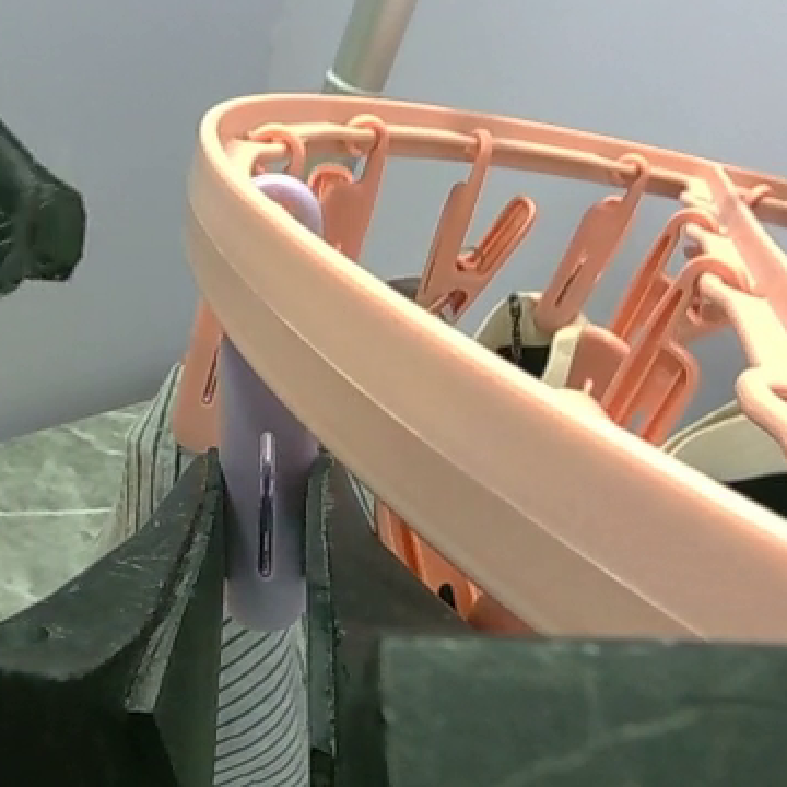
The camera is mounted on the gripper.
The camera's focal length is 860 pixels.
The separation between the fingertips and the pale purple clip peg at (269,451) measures 0.016 m.
